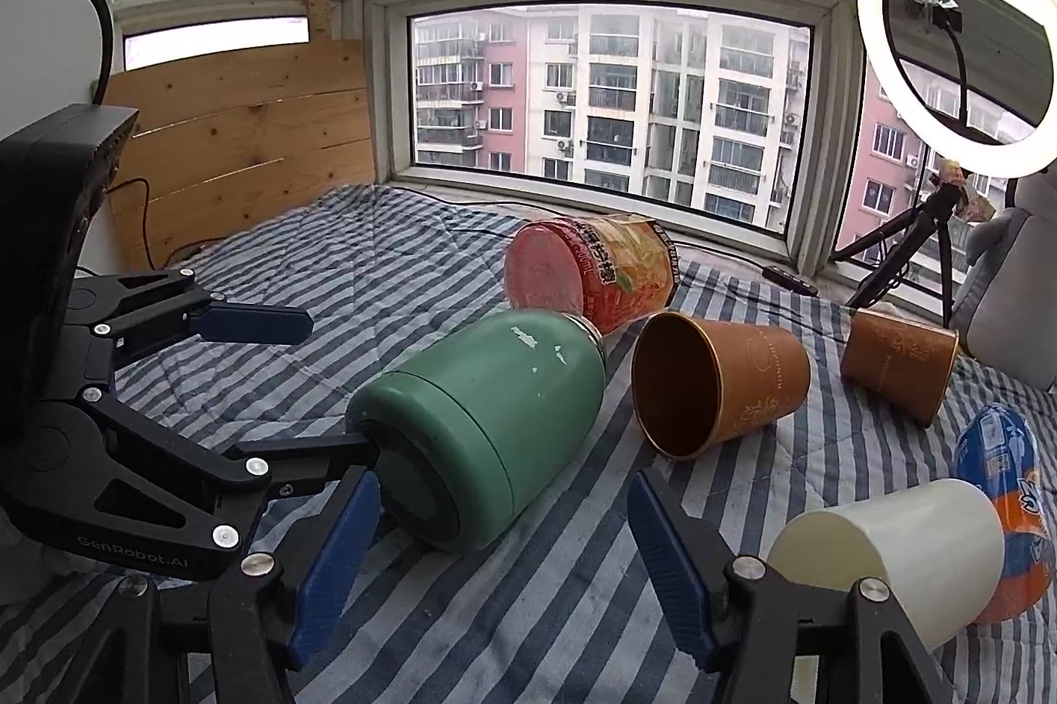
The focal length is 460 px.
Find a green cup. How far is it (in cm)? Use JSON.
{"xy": [471, 427], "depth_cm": 14.7}
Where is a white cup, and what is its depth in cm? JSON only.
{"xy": [845, 548], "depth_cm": 10.2}
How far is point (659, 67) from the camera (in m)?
0.495
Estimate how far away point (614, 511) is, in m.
0.193
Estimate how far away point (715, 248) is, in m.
0.509
